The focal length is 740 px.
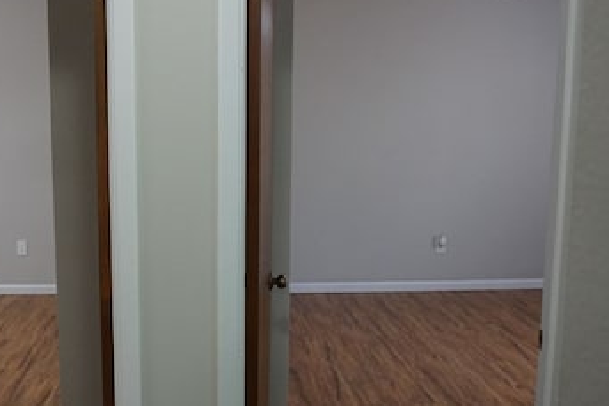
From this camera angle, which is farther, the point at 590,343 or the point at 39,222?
the point at 39,222

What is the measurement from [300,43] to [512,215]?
7.19 ft

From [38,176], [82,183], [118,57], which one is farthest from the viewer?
[38,176]

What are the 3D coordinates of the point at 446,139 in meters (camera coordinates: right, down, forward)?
(1.10, -0.50, 6.04)

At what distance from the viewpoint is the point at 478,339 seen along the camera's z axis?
5.01m

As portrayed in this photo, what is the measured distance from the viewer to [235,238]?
70.1 inches

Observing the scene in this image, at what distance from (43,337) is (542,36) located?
4.37 m

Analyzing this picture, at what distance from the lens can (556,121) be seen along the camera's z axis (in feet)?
6.34

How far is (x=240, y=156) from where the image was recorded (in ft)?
5.82

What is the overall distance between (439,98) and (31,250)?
343cm

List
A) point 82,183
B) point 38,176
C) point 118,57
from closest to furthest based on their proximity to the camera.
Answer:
point 118,57 < point 82,183 < point 38,176

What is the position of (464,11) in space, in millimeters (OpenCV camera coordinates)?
(1199, -1463, 5932)

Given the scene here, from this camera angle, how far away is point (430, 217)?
20.0 feet

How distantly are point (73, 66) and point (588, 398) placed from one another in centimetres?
198

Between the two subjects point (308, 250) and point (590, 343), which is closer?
point (590, 343)

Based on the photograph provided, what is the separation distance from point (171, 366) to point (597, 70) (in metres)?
1.24

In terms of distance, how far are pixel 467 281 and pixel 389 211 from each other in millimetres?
878

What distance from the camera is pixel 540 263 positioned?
629 centimetres

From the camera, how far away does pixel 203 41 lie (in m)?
1.72

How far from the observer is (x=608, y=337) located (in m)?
1.95

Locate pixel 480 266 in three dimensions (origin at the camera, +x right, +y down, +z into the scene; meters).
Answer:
(1.41, 0.52, 6.25)

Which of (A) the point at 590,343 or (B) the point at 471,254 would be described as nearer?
(A) the point at 590,343

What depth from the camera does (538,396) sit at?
2.00 meters
